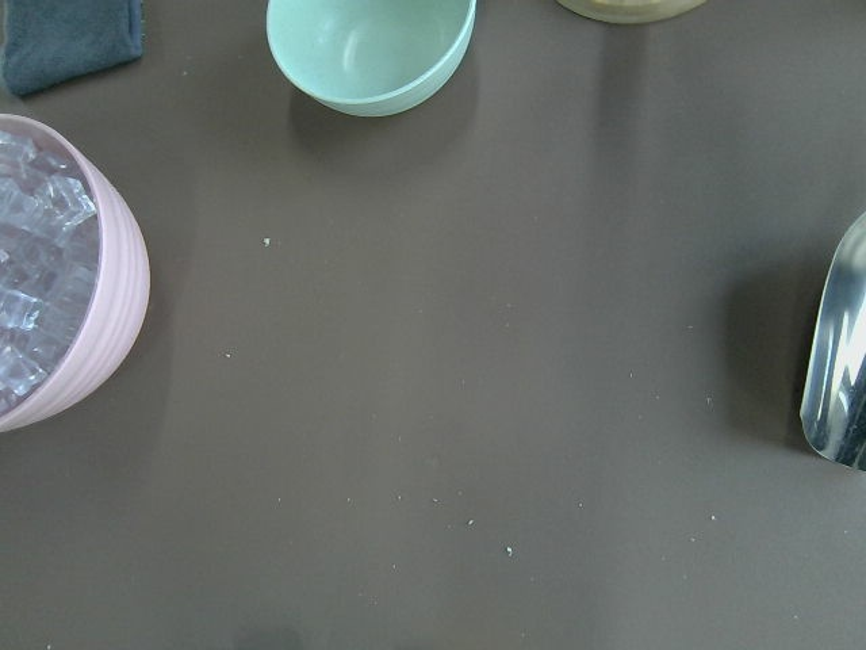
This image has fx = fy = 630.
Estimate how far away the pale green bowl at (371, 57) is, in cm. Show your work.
Physical size ≈ 11.7 cm
Opposite edges: (274, 58), (462, 58)
Apparent size = 462 - 274 = 188 px
Depth = focal length * physical size / apparent size = 630 * 11.7 / 188 = 39.2 cm
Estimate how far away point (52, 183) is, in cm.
37.7
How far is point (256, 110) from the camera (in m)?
0.455
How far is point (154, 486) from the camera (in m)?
0.419
